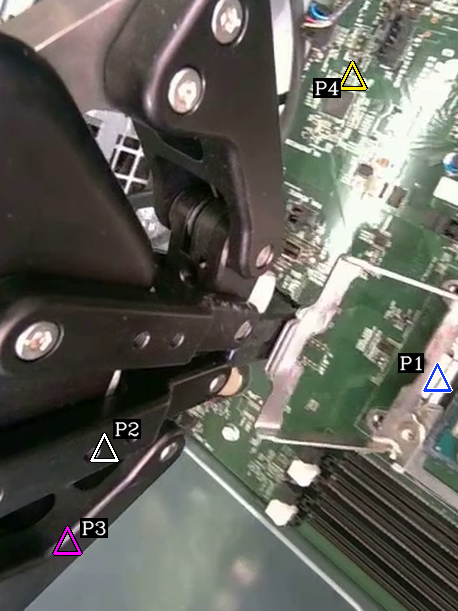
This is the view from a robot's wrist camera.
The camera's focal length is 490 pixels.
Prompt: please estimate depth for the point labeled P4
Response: 0.185 m.

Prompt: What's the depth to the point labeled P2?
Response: 0.089 m.

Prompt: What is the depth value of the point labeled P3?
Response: 0.097 m.

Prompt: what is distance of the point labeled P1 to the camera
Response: 0.167 m.

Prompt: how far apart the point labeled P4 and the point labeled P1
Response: 0.117 m.

